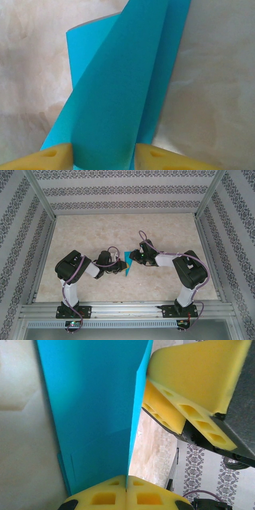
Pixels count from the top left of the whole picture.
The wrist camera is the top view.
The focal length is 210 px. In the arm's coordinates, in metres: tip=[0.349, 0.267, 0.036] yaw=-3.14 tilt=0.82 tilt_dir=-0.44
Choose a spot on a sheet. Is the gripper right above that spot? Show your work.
Sheet: pixel (123, 104)
Spot straight below the gripper: (104, 153)
Offset right in the picture ≈ 0.009 m
Offset up in the picture ≈ 0.024 m
Picture right, in the arm's axes = (cos(yaw), sin(yaw)) = (cos(-3.14), sin(-3.14)) = (-1.000, -0.002)
Picture up, in the arm's axes = (-sin(yaw), cos(yaw)) = (0.002, -1.000)
Move = offset right · picture right + offset up · picture up = 0.009 · (-1.000, -0.002) + 0.024 · (0.002, -1.000) = (-0.009, -0.024) m
Target = tip + move = (0.349, 0.267) + (-0.009, -0.024) = (0.340, 0.243) m
Distance to move = √((-0.009)² + (-0.024)²) = 0.026 m
Lined up (within 0.02 m)? 0.026 ≥ 0.02, so no
